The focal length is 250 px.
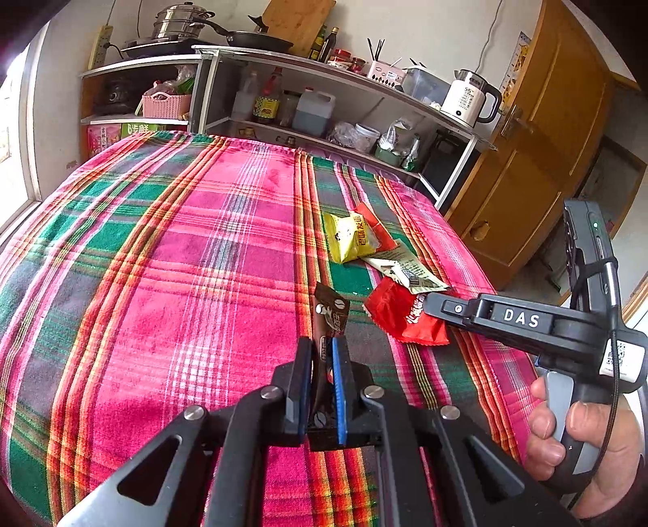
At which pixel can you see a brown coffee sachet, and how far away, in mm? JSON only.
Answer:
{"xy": [330, 314], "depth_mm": 136}

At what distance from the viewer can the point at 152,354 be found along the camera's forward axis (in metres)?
0.11

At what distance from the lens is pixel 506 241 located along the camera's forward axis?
1.11 m

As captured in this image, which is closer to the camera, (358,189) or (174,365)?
(174,365)

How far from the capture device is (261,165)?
312mm

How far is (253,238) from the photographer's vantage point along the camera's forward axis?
20.1cm

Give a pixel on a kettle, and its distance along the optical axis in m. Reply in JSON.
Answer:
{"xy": [466, 101], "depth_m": 0.611}

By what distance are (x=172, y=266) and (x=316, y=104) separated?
107.1 centimetres

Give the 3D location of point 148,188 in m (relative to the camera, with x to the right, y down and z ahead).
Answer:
(-0.181, -0.095, 0.203)

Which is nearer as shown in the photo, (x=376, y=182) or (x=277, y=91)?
(x=376, y=182)

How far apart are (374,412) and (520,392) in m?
0.22

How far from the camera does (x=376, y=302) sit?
18.7 cm

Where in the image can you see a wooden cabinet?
(547, 142)

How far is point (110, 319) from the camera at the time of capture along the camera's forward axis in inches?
4.28

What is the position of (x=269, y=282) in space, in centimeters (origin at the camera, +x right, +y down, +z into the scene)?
(-3.5, 0.2, 17.4)

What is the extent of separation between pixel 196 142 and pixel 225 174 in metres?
0.14

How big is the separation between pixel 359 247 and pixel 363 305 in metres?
0.06

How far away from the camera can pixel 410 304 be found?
18.7cm

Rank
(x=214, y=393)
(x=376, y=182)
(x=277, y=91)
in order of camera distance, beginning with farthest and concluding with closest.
(x=277, y=91) > (x=376, y=182) > (x=214, y=393)

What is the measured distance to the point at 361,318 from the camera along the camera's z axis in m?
0.18
